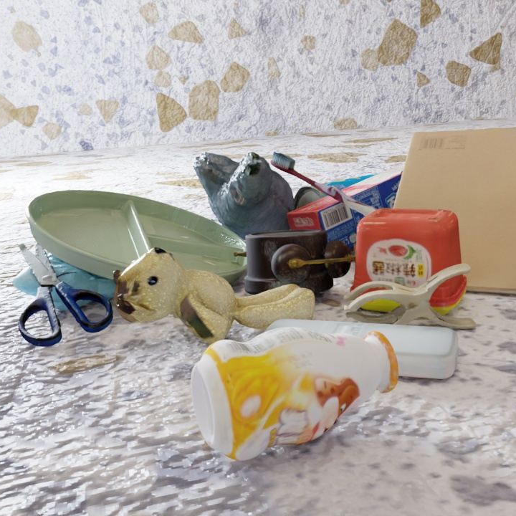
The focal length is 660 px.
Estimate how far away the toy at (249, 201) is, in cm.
79.8
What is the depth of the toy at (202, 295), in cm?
50.8
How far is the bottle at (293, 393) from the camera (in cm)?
35.5
